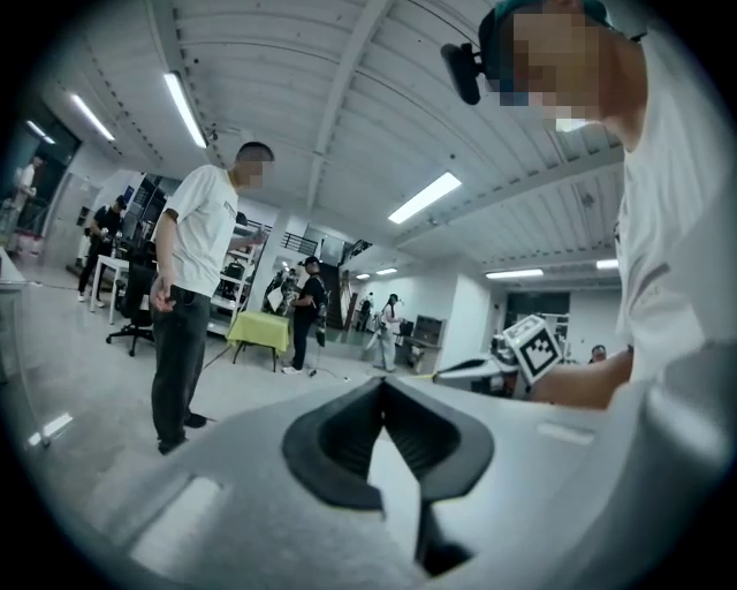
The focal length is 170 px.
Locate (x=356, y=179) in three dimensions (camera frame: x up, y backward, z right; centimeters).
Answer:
(175.2, -237.5, -28.9)

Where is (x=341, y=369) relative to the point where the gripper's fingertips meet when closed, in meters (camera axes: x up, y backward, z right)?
(-1.301, -2.796, -0.608)

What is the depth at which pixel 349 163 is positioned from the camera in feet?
6.788

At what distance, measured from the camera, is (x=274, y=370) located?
2.035 metres

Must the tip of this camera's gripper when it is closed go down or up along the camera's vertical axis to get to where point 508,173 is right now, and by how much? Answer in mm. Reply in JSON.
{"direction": "up", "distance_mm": 1465}

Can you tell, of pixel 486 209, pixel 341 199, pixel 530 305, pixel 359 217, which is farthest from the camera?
pixel 530 305

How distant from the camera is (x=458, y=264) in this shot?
382.6 centimetres

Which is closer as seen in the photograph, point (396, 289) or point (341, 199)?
point (341, 199)

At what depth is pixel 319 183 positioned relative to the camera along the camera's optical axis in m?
2.627

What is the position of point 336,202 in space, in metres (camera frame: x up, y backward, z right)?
(1.769, -3.101, -0.745)

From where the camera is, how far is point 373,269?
5.541 metres

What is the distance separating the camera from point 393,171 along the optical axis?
207.3 centimetres

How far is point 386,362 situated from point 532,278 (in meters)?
4.353

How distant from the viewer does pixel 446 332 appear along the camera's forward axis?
143.86 inches

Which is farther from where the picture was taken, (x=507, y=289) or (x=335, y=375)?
(x=507, y=289)

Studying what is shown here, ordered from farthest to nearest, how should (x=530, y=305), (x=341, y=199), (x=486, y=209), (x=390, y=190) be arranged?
(x=530, y=305), (x=341, y=199), (x=390, y=190), (x=486, y=209)

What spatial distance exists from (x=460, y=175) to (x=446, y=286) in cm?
262.0

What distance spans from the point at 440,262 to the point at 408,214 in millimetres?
2414

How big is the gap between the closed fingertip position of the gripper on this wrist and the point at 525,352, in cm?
24.5

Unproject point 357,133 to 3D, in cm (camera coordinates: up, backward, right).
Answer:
(183.6, -156.4, -20.2)

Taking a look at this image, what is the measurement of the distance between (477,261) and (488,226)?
1590 mm

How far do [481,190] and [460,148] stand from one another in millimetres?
733

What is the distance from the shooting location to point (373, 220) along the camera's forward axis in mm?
3557

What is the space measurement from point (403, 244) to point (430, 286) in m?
1.393

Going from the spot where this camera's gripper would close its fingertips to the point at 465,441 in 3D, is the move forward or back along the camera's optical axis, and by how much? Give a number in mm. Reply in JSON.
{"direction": "back", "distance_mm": 52}

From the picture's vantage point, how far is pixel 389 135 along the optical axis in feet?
5.005

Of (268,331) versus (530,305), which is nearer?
(268,331)
